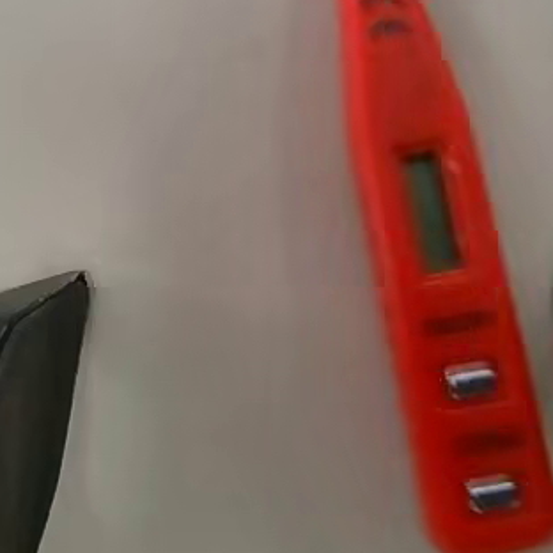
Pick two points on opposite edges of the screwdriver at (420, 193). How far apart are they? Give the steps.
Actual span: about 1.6 cm
Edges: (363, 206), (482, 180)
Apparent span = sqrt((482 - 363)^2 + (206 - 180)^2) = 122 px
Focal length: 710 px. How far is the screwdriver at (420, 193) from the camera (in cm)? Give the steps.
Depth = focal length * actual span / apparent span = 710 * 1.6 / 122 = 9.3 cm
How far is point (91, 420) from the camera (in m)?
0.102
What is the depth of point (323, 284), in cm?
10.2
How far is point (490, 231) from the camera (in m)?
0.093
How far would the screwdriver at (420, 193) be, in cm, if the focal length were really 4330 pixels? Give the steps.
Depth = focal length * actual span / apparent span = 4330 * 1.6 / 122 = 56.8 cm
